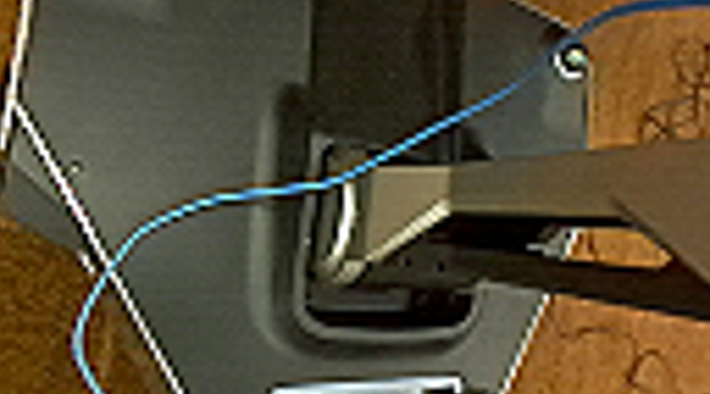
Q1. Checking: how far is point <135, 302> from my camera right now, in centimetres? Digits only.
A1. 39.8

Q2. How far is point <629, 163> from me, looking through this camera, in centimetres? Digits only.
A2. 21.4

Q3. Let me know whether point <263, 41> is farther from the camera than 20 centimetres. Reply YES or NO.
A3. YES.

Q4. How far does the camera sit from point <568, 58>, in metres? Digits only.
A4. 0.650

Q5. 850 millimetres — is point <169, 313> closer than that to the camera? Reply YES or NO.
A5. YES.

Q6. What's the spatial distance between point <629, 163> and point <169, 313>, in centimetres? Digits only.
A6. 34.6

